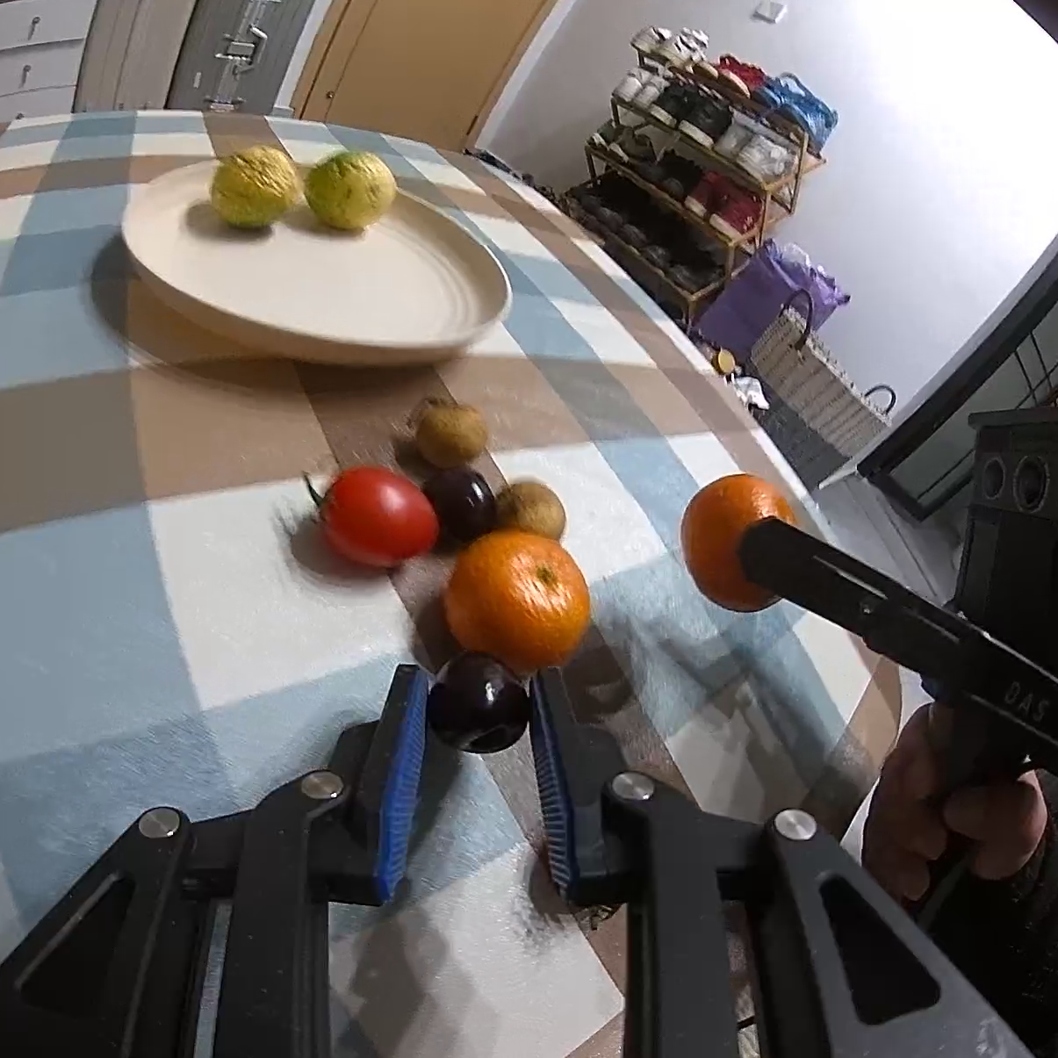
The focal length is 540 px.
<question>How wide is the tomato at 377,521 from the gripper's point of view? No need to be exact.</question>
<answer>3 cm</answer>
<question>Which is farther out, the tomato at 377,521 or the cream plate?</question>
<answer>the cream plate</answer>
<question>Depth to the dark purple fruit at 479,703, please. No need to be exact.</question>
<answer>12 cm</answer>
